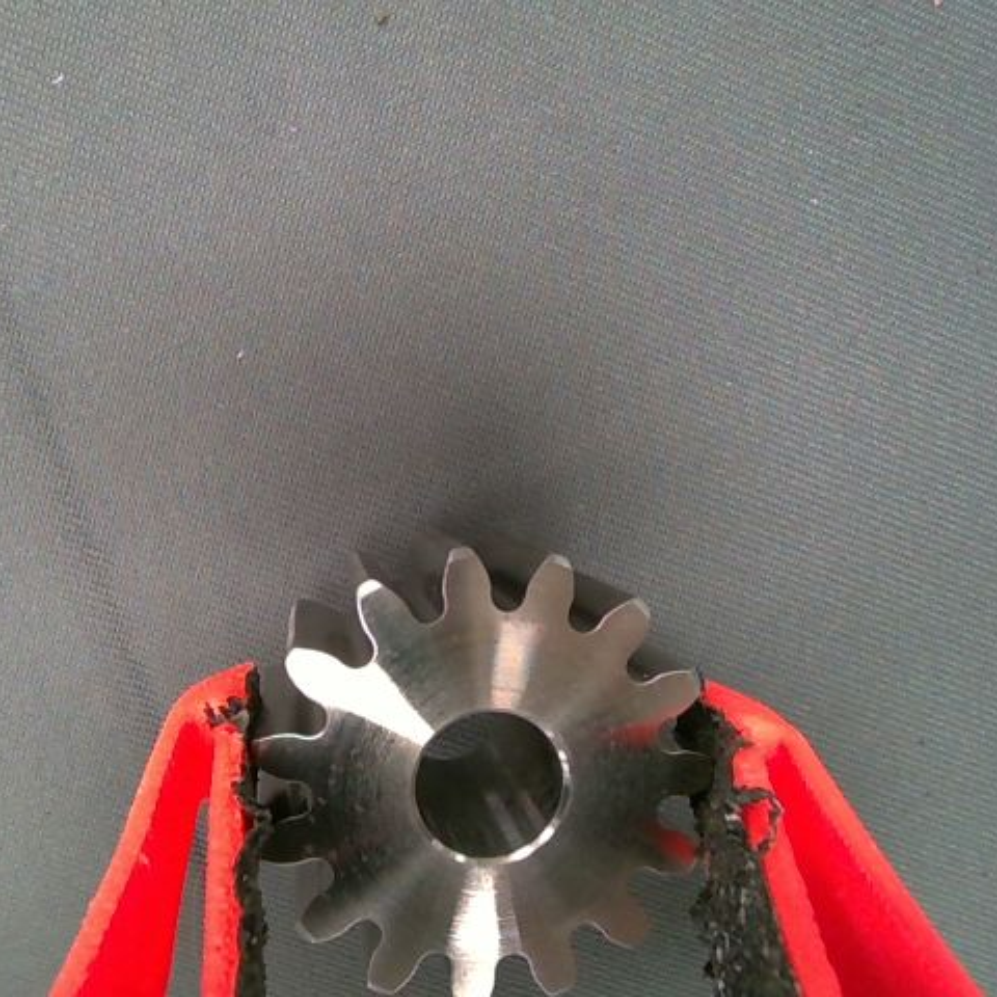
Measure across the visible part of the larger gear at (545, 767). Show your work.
Actual size ≈ 4.2 cm
Endpoints: (295, 782), (706, 759)
Size in the image = √((706 − 295)² + (782 − 759)²) = 412 px
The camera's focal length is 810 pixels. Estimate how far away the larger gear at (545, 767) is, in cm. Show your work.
Distance = focal length × actual size / size in the image = 810 × 4.2 / 412 = 8.3 cm
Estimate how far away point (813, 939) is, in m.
0.065
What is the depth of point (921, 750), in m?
0.141
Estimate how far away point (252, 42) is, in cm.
11.4
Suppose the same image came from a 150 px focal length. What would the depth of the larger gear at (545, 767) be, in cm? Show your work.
Distance = focal length × actual size / size in the image = 150 × 4.2 / 412 = 1.5 cm
